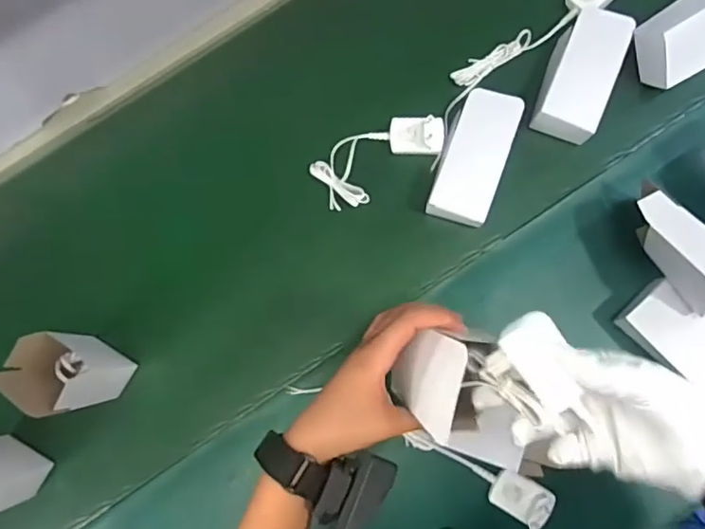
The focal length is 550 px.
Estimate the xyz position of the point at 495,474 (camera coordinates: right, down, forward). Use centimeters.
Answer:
(14.8, 21.8, 55.9)

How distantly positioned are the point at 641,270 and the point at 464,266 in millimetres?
189

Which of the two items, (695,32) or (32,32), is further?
(32,32)

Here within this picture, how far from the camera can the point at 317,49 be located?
80.4cm

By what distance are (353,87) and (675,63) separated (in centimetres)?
43.5

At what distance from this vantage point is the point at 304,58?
2.639ft

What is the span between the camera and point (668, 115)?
0.606 m

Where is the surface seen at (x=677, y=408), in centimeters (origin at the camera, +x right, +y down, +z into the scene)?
(19.3, 8.5, 31.1)

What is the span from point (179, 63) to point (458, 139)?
357 millimetres

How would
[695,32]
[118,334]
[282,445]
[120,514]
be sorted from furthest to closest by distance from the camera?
[118,334]
[120,514]
[695,32]
[282,445]

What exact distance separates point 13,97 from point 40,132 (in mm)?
50

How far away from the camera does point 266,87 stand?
2.630 feet

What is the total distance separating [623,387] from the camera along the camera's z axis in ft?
1.025

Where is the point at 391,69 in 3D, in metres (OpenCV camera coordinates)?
(0.059, -0.292, 0.818)

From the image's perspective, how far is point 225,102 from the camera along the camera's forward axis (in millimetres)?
787

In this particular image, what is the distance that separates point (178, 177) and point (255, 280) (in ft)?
0.577

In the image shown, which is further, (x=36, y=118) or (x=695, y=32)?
(x=36, y=118)

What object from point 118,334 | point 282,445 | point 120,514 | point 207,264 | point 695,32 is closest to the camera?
point 282,445

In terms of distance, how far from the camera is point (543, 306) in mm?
594

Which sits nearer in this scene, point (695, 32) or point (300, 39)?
point (695, 32)

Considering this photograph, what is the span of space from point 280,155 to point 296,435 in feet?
1.737

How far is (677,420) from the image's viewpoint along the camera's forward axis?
0.310m

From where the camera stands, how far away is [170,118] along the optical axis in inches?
30.37
